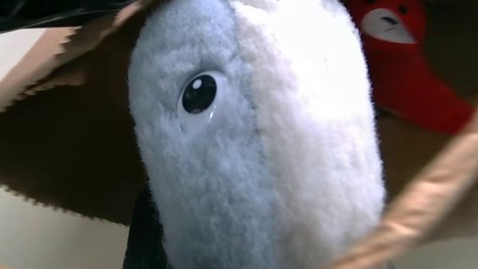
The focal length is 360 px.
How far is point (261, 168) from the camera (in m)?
0.053
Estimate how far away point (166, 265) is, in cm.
5.7
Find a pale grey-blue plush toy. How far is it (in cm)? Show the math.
Pixel: (251, 107)
Edge pixels: (142, 155), (369, 98)
Span in the image = √((369 − 142)² + (155 − 98)²) = 234 px
Real span ≈ 3.9 cm
Depth = focal length × real span ÷ span in the image = 360 × 3.9 ÷ 234 = 6.0 cm
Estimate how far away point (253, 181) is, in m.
0.053
